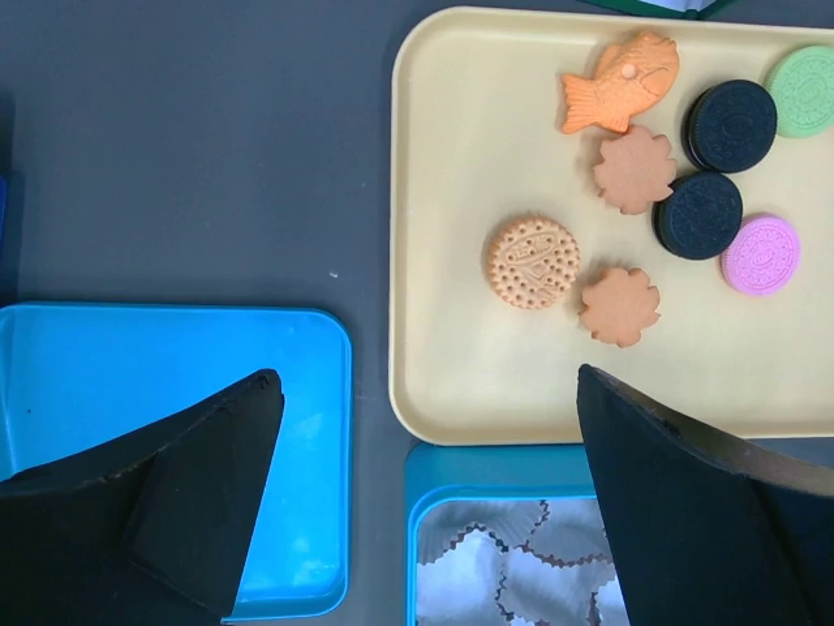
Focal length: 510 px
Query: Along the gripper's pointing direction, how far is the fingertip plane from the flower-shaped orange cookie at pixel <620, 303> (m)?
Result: Around 0.098 m to go.
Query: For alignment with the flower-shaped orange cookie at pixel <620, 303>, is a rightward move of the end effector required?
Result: Yes.
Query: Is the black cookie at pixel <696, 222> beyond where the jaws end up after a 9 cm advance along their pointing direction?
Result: Yes.
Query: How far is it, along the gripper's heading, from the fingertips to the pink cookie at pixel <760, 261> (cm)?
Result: Around 12.3 cm to go.
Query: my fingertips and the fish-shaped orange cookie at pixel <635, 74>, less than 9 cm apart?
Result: No.
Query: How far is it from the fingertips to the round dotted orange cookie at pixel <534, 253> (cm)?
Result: I estimate 13.7 cm.
